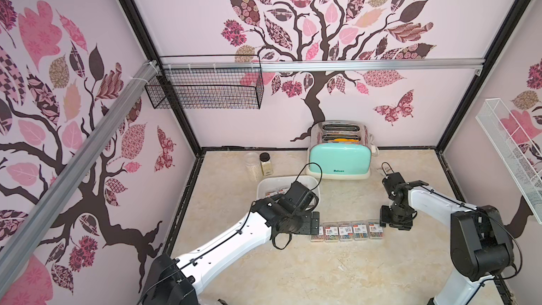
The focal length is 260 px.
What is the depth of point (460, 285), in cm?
55.6
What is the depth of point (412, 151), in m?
1.24
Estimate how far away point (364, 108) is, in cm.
111.8
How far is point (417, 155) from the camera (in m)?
1.22
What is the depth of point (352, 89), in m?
1.05
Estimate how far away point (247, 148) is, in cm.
127.3
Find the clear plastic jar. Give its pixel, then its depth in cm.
(253, 166), 104.8 cm
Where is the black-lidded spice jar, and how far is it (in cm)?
(267, 168), 109.2 cm
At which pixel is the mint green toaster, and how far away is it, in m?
(340, 149), 0.993 m
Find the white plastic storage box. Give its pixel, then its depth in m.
(265, 188), 1.024 m
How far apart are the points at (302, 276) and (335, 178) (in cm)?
43.3
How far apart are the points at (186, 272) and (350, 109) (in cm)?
91.6
